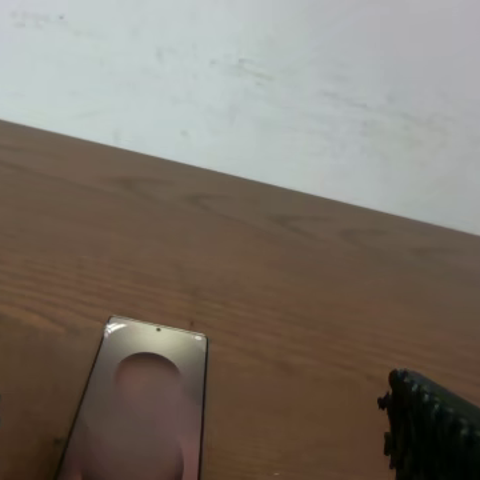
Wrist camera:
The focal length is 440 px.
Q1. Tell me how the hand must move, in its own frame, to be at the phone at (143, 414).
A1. Left: 35 mm / down: 146 mm / forward: 125 mm.

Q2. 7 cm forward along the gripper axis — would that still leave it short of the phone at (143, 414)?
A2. Yes.

